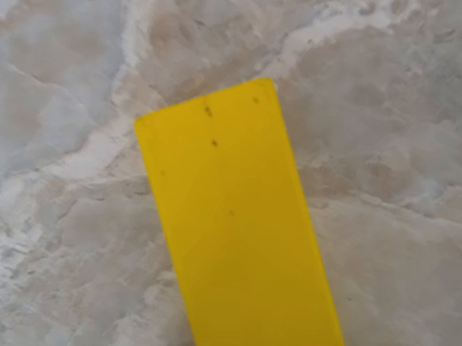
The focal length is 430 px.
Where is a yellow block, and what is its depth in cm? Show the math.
Location: (214, 145)
Edges: (194, 336), (331, 298)
Size in pixels = √((331 - 194)² + (336 - 298)²) = 142 px
True size ≈ 2.9 cm
Distance from the camera = focal length × true size / size in pixels = 430 × 2.9 / 142 = 8.8 cm
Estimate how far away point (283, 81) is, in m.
0.104
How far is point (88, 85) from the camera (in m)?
0.104
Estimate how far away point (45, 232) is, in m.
0.104
